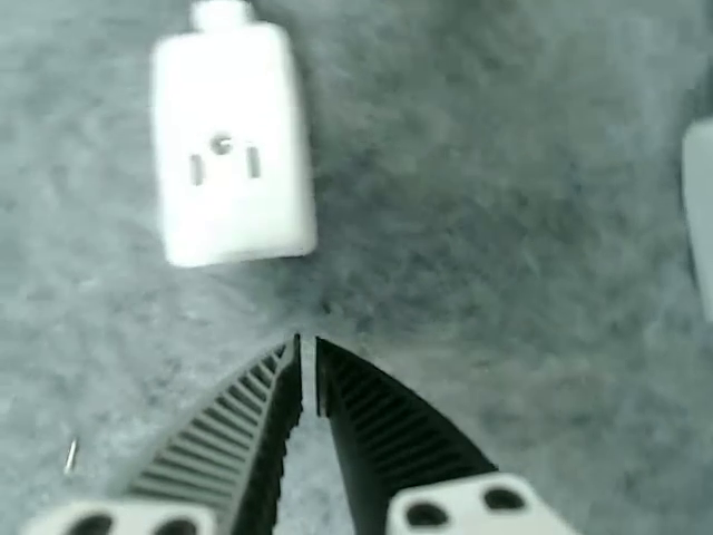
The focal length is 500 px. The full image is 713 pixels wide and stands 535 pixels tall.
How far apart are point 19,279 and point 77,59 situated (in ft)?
0.19

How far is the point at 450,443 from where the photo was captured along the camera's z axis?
0.292 feet

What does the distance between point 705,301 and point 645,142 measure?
4.2 cm

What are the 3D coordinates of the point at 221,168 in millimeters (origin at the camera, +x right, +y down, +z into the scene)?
(-27, -20, 102)

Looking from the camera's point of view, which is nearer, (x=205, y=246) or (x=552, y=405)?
(x=205, y=246)

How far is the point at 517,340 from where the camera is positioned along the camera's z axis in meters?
0.13

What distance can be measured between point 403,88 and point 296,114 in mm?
28

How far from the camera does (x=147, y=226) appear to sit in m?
0.13

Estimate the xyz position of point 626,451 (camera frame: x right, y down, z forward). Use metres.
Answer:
(0.070, 0.047, 0.131)

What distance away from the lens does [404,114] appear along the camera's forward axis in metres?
0.12

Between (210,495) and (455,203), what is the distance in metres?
0.08

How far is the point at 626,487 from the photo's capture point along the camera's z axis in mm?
132

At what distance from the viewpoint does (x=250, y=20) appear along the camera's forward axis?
4.27 inches

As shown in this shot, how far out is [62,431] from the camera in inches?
5.52

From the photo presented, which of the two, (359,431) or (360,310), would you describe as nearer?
(359,431)

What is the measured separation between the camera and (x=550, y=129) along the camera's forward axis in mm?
118

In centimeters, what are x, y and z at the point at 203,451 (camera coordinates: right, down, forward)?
(-2.6, 3.1, 8.7)

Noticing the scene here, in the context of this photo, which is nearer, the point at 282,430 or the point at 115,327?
the point at 282,430

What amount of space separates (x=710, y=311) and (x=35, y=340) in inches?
6.82

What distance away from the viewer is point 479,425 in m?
0.13

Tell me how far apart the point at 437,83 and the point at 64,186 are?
9.6 centimetres
